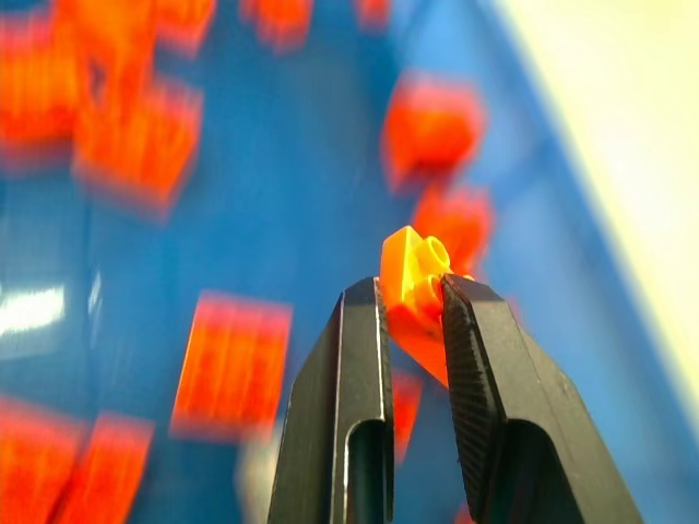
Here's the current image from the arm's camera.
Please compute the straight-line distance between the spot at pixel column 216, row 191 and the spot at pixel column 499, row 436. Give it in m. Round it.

Close to 0.14m.

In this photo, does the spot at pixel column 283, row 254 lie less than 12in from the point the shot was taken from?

Yes

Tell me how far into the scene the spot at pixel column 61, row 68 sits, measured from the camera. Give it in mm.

Roughly 152mm from the viewpoint.

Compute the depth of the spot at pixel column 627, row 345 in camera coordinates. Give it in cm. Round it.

That's 19cm.

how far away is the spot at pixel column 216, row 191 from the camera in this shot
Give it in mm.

166mm from the camera.

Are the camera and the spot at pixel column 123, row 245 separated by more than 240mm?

No

